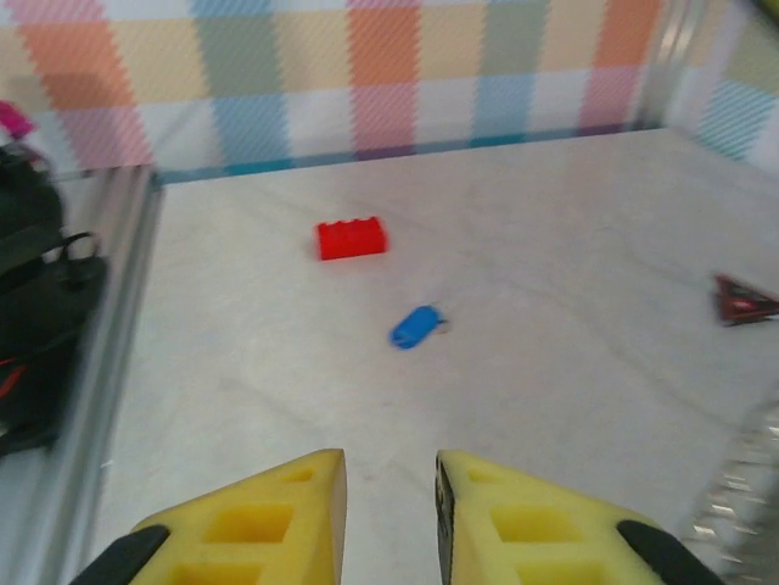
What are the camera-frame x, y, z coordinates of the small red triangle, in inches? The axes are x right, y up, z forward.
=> (11.5, -0.2, 15.2)
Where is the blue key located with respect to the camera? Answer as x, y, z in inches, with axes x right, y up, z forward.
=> (1.0, -0.9, 14.4)
